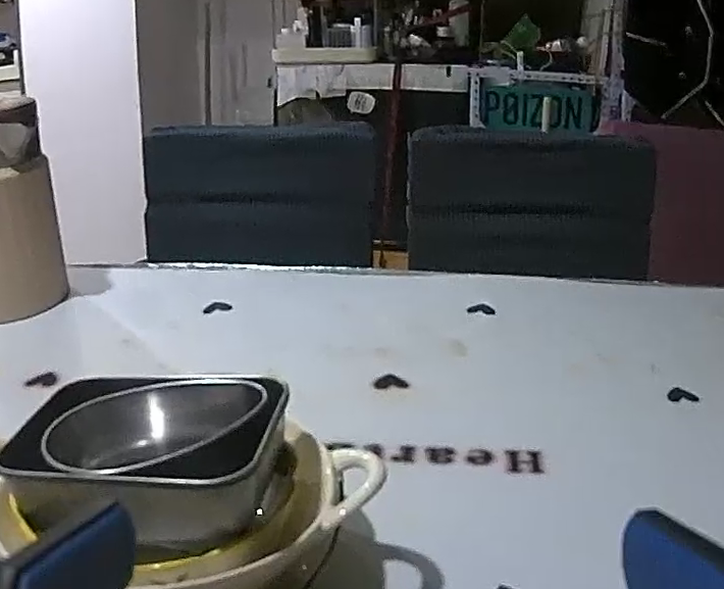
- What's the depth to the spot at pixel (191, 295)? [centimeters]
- 73.8 cm
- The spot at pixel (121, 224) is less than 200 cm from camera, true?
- No
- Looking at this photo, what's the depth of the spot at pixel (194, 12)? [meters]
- 2.521 m
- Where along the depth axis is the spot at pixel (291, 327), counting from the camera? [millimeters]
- 659 mm
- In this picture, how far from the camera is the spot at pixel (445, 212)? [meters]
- 1.123 m
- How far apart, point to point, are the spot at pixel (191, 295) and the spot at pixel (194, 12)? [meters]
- 2.092 m
